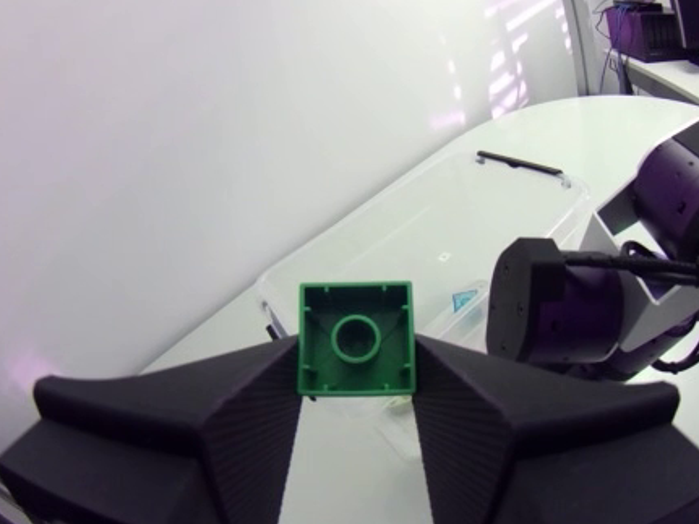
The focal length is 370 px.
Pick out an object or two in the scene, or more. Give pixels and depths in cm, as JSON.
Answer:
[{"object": "bright green square brick", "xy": [357, 325], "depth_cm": 10.5}]

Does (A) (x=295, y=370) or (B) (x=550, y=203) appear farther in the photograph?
(B) (x=550, y=203)

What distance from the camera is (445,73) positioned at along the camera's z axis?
788 mm

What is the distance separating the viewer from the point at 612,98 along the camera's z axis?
745mm

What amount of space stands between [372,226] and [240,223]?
1.115 ft

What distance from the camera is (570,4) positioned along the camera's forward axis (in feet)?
2.179

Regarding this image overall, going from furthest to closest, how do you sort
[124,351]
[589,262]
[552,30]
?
[552,30]
[124,351]
[589,262]

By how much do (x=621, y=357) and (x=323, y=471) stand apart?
1.025 feet

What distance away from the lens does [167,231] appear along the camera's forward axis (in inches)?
22.14

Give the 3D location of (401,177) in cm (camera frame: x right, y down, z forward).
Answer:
(11.4, -18.6, 79.1)

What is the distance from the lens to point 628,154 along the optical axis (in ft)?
1.798

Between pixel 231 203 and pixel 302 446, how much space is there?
1.370 ft

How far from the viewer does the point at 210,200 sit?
588 mm

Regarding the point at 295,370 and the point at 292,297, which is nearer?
the point at 295,370

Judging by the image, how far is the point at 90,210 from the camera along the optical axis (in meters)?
0.472

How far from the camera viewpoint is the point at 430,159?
2.649 ft

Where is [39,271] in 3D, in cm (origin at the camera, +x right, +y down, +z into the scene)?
(-50.5, 2.3, 44.2)

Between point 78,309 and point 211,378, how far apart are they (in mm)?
623
